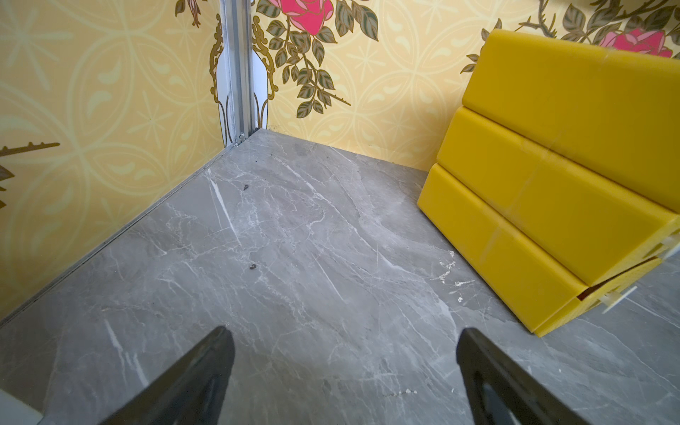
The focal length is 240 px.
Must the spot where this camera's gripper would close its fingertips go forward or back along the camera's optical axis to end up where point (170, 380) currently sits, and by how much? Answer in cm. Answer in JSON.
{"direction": "back", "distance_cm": 2.6}

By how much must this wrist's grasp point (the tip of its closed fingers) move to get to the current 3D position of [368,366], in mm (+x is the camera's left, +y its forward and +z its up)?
(-23, 101, -73)

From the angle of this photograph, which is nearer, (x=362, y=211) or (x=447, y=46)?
(x=362, y=211)

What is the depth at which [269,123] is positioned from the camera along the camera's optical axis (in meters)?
0.527

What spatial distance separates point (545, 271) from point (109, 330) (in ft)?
1.213

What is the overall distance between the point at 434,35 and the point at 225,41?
0.365m

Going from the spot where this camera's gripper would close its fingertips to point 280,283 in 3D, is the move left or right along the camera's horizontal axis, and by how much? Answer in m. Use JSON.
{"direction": "left", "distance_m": 0.061}

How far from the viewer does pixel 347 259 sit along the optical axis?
27.7 cm

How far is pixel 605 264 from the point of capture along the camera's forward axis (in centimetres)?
18.3

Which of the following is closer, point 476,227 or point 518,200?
point 518,200

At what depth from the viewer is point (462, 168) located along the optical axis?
0.962ft

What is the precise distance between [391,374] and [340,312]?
0.063 meters

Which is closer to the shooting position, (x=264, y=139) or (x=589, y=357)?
(x=589, y=357)

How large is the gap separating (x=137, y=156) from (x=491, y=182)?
43.1 cm

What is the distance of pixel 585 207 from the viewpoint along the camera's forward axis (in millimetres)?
191

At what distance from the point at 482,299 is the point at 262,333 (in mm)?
236

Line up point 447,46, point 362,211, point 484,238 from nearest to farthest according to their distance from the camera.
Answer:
point 484,238 → point 362,211 → point 447,46

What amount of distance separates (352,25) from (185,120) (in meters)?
0.317

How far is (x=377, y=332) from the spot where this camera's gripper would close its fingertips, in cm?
14.0

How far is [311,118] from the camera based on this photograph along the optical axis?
0.508m

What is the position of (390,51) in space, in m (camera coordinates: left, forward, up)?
(-0.087, 0.425, 0.261)

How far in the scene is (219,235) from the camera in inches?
10.59

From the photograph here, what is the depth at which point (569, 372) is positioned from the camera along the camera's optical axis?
22.2 cm

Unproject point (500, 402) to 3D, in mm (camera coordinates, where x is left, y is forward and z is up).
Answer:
(-52, 77, -60)

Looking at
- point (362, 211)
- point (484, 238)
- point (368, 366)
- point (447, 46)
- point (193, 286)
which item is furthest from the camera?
point (447, 46)

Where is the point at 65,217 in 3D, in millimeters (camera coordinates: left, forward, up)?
(283, 243, -11)

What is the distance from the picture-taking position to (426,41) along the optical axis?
41.0 cm
